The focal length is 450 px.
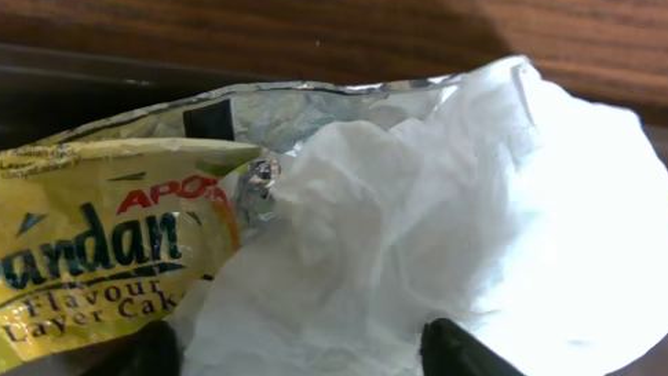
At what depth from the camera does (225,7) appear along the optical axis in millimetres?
107

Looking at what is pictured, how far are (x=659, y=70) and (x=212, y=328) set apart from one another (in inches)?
6.14

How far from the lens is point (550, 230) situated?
0.087 meters

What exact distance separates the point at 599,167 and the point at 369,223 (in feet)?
0.154

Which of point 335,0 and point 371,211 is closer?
point 371,211

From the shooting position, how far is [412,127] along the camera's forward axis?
0.091 metres

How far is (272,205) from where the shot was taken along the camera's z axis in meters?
0.084

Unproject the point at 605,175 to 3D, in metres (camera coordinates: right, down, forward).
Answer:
(0.053, -0.002, 0.092)

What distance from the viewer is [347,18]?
0.117 m

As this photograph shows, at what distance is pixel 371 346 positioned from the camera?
0.286 ft

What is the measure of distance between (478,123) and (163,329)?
0.073 metres

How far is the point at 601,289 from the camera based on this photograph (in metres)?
0.093

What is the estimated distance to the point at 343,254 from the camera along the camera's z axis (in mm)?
85

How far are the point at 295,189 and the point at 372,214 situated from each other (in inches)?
0.60

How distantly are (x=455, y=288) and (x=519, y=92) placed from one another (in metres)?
0.039

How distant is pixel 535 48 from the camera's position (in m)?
0.135

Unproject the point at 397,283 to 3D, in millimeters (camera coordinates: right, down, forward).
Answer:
(12, 18, 87)

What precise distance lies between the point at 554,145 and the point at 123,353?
0.087m

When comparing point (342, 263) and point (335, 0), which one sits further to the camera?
point (335, 0)

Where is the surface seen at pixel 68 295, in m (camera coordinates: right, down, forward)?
(-0.049, 0.020, 0.078)
